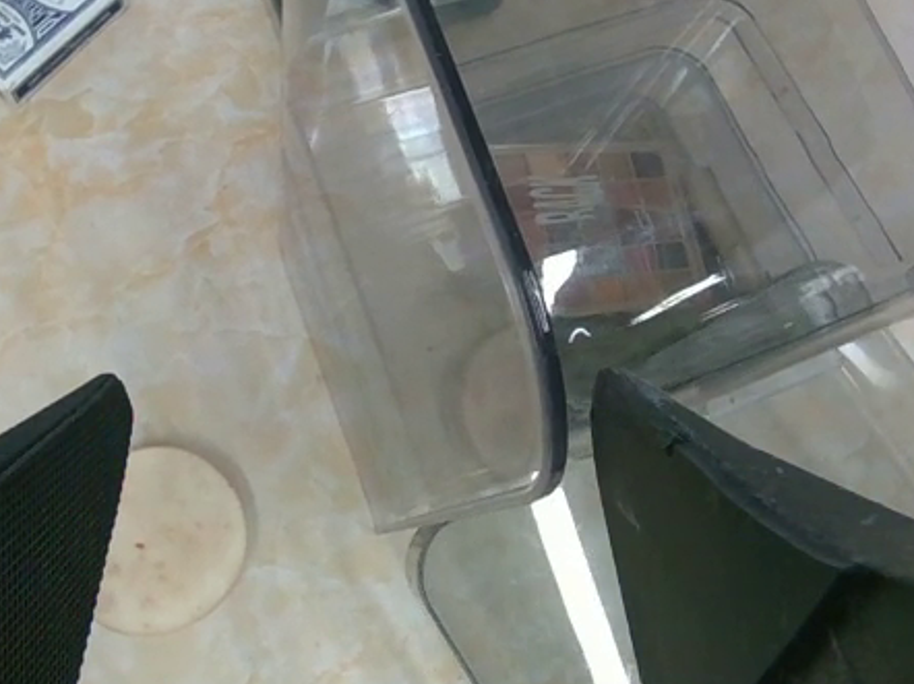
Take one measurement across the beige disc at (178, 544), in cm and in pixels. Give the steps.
Physical size ≈ 8.1 cm
Edges: (160, 630), (198, 455)
Apparent size = sqrt((198 - 160)^2 + (630 - 455)^2) = 179 px
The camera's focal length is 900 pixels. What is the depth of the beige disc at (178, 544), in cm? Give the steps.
Distance from the camera = focal length * physical size / apparent size = 900 * 8.1 / 179 = 40.7 cm
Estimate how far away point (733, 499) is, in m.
0.092
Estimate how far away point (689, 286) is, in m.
0.484
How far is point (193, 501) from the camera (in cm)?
42.8
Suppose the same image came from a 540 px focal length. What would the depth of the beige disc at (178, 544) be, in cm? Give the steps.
Distance from the camera = focal length * physical size / apparent size = 540 * 8.1 / 179 = 24.4 cm
